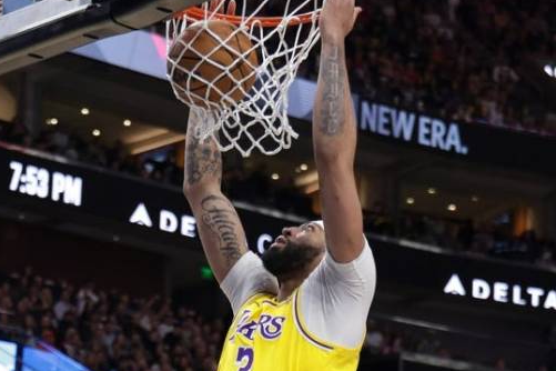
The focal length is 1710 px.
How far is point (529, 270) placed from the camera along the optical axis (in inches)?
1305

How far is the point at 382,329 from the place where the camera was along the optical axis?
30.8 m

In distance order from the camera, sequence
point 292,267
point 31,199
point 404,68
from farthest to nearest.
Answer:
point 404,68 → point 31,199 → point 292,267

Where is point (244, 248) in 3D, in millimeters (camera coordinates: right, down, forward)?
(-129, 244, 6656)

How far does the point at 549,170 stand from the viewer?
111 ft

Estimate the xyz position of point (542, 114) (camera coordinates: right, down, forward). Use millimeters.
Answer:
(5444, -1453, 35271)

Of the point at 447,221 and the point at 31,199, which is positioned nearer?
the point at 31,199

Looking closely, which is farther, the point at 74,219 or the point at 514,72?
the point at 514,72

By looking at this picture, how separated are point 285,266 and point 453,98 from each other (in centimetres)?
2752

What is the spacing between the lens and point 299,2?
7585mm

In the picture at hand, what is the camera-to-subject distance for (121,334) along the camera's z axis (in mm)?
23919

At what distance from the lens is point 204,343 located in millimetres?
25081

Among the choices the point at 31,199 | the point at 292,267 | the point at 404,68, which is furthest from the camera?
the point at 404,68

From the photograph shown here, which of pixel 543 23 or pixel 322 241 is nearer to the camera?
pixel 322 241

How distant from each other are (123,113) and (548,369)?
915cm

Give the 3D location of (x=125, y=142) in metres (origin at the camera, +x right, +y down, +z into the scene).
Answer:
(-2.93, -0.82, 33.12)

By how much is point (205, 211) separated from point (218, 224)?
0.10 metres

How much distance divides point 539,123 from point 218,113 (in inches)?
1119

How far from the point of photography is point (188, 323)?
25.7 m

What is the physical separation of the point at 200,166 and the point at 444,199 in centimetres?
3050

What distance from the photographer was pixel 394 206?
115ft

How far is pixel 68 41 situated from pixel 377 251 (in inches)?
1013

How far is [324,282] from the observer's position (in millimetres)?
6003
